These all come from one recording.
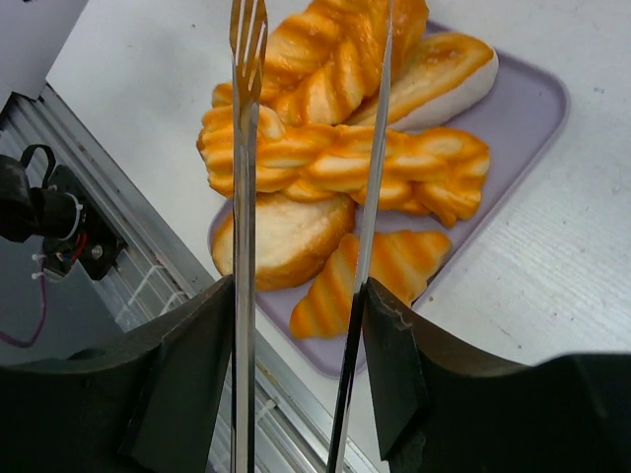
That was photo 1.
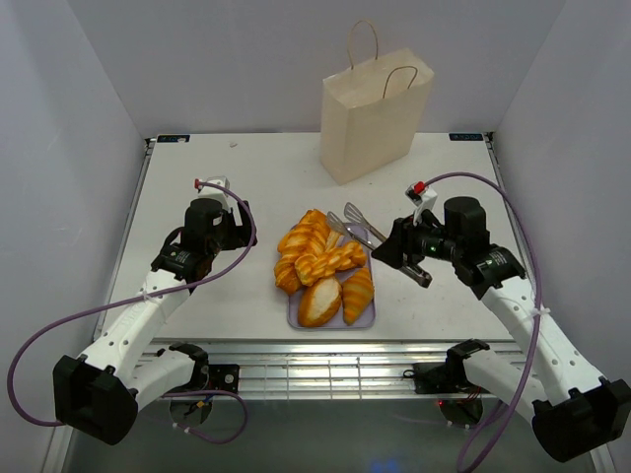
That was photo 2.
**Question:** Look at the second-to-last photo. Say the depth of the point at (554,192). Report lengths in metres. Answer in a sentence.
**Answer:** The z-distance from the camera to the point at (554,192) is 0.291 m.

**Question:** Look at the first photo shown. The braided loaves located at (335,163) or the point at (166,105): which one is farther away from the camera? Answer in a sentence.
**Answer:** Looking at the braided loaves located at (335,163) and the point at (166,105), the one further back is the point at (166,105).

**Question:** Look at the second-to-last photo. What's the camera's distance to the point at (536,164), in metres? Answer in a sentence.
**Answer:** The camera sees the point at (536,164) at a depth of 0.299 m.

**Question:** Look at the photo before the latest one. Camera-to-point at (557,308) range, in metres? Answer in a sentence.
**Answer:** The picture puts the point at (557,308) at a depth of 0.281 m.

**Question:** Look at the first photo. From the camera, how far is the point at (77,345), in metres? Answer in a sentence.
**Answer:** The range from the camera to the point at (77,345) is 0.512 m.

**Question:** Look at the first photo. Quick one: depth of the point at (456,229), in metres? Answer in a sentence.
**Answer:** The picture puts the point at (456,229) at a depth of 0.317 m.

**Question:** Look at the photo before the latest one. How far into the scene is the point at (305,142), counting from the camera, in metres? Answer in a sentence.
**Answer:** The distance from the camera to the point at (305,142) is 0.290 m.

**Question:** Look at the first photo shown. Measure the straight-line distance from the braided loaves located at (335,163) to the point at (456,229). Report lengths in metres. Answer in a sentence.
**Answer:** The distance from the braided loaves located at (335,163) to the point at (456,229) is 0.115 m.

